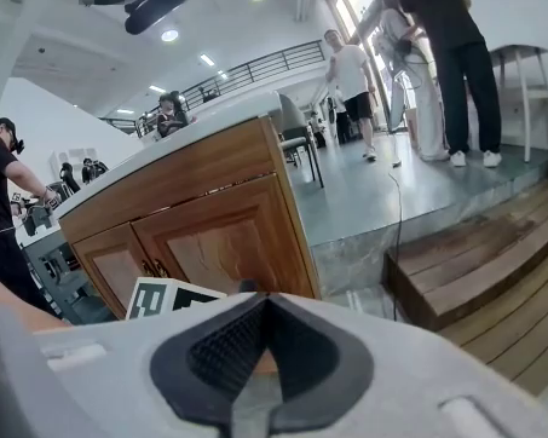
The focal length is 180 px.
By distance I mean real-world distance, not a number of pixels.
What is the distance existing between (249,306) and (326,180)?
1.701 metres

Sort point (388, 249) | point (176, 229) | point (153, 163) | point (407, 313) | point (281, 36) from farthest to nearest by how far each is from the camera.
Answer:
1. point (281, 36)
2. point (388, 249)
3. point (407, 313)
4. point (176, 229)
5. point (153, 163)

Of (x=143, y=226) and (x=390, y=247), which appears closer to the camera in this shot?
(x=143, y=226)

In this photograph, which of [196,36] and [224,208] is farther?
[196,36]

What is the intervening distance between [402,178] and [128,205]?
4.700ft

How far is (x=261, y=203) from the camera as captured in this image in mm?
249

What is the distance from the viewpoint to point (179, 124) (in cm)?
50.7

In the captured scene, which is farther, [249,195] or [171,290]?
[249,195]

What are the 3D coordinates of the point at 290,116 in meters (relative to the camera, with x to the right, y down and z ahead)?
(0.129, -0.753, 1.224)

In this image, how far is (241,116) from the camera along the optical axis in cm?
21.0

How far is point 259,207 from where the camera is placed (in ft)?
0.824

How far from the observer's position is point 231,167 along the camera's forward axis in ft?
0.776

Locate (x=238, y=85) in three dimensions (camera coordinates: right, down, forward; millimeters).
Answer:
(-1161, -4432, 5091)

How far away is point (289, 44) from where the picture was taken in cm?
451.3

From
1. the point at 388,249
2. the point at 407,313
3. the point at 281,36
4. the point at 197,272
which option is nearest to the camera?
the point at 197,272

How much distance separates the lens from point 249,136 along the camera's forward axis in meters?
0.219

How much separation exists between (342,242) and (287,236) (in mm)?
527

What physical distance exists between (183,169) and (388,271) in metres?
0.834

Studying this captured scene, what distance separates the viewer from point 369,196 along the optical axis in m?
1.009

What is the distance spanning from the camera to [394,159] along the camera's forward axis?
1.616m

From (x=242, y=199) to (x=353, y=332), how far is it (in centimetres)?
21.0

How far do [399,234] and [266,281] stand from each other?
64.1cm

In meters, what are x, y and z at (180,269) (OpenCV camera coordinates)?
(-0.173, 0.096, 0.317)
